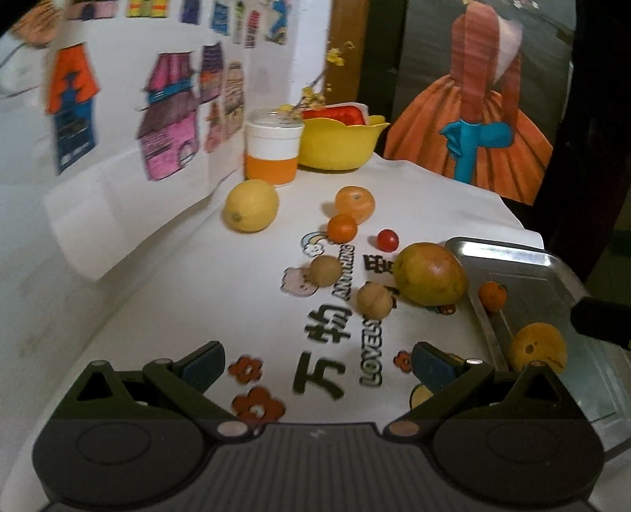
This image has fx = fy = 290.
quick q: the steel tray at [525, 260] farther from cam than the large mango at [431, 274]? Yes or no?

yes

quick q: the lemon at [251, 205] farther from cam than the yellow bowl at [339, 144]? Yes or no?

no

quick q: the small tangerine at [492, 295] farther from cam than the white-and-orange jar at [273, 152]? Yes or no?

no

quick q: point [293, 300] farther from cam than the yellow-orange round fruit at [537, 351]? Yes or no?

yes

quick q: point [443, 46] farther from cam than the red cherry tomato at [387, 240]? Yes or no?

yes

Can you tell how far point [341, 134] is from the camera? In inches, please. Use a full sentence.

The range from the camera to point [341, 134] is 16.4 inches.

